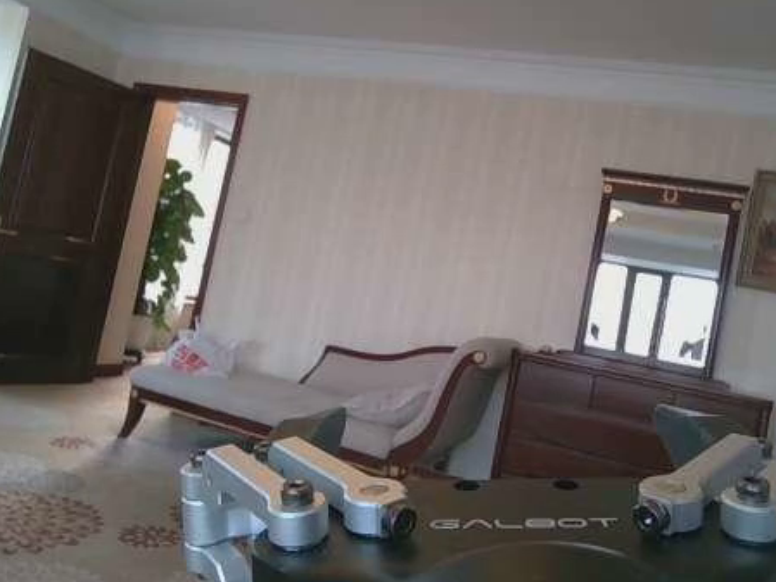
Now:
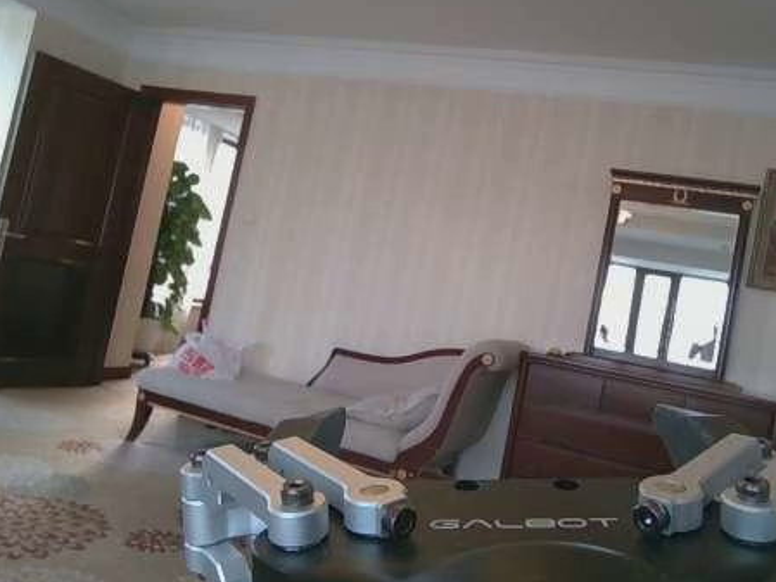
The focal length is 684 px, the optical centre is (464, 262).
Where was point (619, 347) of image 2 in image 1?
[610, 345]
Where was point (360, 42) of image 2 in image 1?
[353, 41]
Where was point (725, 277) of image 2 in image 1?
[714, 275]
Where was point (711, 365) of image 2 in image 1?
[700, 363]
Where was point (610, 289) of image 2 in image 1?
[602, 287]
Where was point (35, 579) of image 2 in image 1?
[30, 574]
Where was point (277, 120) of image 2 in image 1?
[270, 118]
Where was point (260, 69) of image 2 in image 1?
[253, 68]
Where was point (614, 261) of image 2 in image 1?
[605, 260]
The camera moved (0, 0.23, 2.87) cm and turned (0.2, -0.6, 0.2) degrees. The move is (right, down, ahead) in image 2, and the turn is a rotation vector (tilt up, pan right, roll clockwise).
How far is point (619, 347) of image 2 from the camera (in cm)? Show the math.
In image 1: (610, 345)
Lens distortion: small
Corrected for the turn = (610, 345) rotated by (-0.2, 0.6, -0.2) degrees = (618, 347)
Parallax in x = 618 - 619 = -1 px, too small to triangulate
Depth by eye ≈ 357.1 cm
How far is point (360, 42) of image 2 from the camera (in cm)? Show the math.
In image 1: (353, 41)
Lens distortion: small
Corrected for the turn = (353, 41) rotated by (-0.2, 0.6, -0.2) degrees = (360, 44)
Parallax in y = 44 - 42 = 2 px, too small to triangulate
Depth by eye ≈ 421.5 cm
